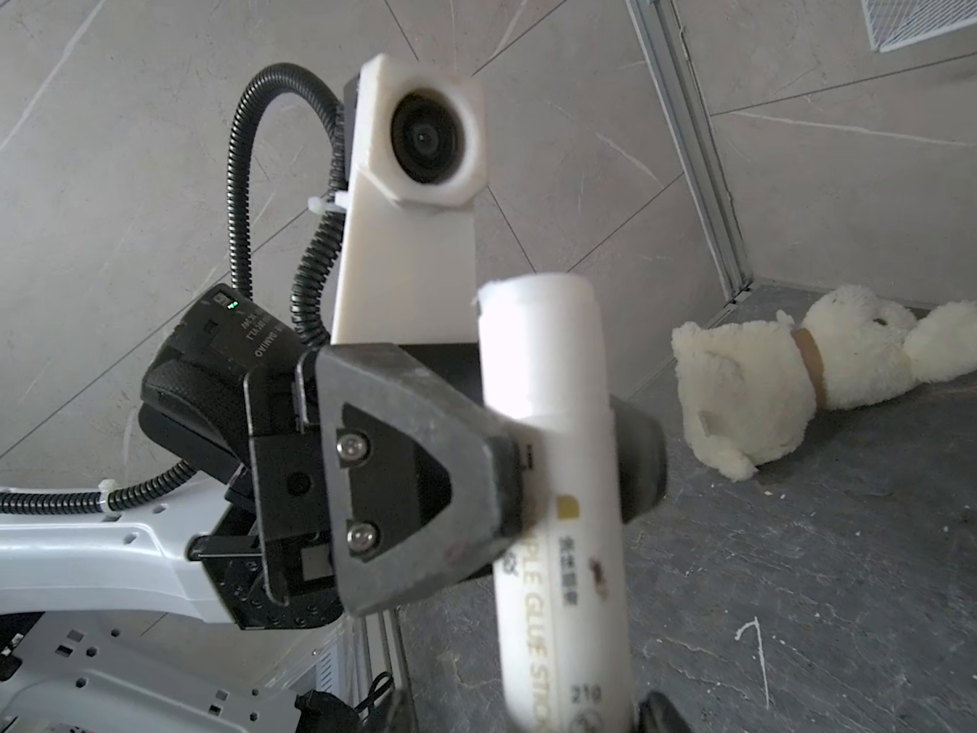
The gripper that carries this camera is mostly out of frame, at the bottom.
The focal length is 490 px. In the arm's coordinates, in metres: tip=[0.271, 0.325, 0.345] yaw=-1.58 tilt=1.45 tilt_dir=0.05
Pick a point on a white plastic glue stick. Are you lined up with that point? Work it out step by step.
White plastic glue stick: pixel (559, 639)
Spot straight below the gripper: below the image
Error right in the image: about 0.018 m
Error up in the image: about -0.003 m
Image right, in the arm's axes = (cos(yaw), sin(yaw)) = (cos(-1.58), sin(-1.58)) = (-0.009, -1.000)
Image up, in the arm's axes = (-sin(yaw), cos(yaw)) = (1.000, -0.009)
Move = error right * image right + error up * image up = 0.018 * (-0.009, -1.000) + (-0.003) * (1.000, -0.009) = (-0.003, -0.018) m
New position = tip + move = (0.271, 0.325) + (-0.003, -0.018) = (0.268, 0.307) m
Distance to move = sqrt((-0.003)^2 + (-0.018)^2) = 0.018 m
Lined up (within 0.02 m)? 0.018 < 0.02, so yes
